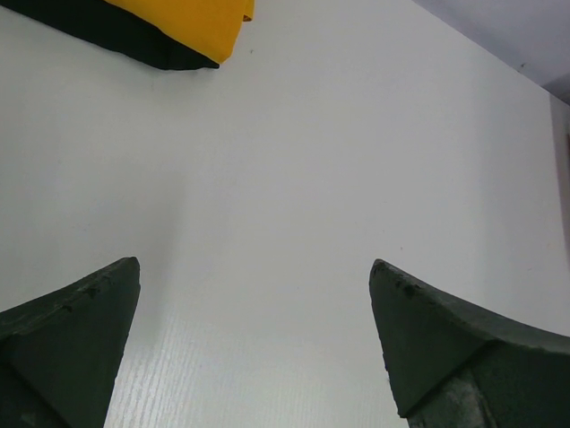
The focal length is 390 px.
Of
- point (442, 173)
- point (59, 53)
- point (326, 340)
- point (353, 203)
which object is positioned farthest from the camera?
point (442, 173)

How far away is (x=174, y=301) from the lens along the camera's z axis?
0.968ft

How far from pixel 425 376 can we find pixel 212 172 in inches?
10.55

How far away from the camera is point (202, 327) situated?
11.87 inches

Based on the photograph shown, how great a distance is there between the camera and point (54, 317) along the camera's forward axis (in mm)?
85

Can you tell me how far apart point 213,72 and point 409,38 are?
0.979 feet

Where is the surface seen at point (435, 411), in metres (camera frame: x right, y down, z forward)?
(0.037, 0.049, 0.096)

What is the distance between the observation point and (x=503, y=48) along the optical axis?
24.28 inches

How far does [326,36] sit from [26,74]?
31.3 cm

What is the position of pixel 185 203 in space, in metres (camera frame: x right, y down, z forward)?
(-0.084, -0.009, 0.318)

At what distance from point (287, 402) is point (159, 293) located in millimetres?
141

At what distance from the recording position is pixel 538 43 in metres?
0.603

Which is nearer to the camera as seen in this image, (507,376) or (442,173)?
(507,376)

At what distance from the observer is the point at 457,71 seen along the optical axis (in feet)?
1.838

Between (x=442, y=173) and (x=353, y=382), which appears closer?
(x=353, y=382)

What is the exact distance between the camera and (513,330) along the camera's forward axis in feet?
0.275

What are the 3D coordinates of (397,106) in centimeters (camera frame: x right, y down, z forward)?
(13.5, -13.1, 47.9)

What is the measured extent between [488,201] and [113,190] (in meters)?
0.465

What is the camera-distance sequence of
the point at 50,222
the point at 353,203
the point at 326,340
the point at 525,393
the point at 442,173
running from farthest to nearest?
the point at 442,173 → the point at 353,203 → the point at 326,340 → the point at 50,222 → the point at 525,393

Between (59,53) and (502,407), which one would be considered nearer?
(502,407)

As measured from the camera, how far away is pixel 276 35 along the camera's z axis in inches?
16.18

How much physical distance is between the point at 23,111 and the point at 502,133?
1.955 ft

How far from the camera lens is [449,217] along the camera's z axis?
0.479 metres
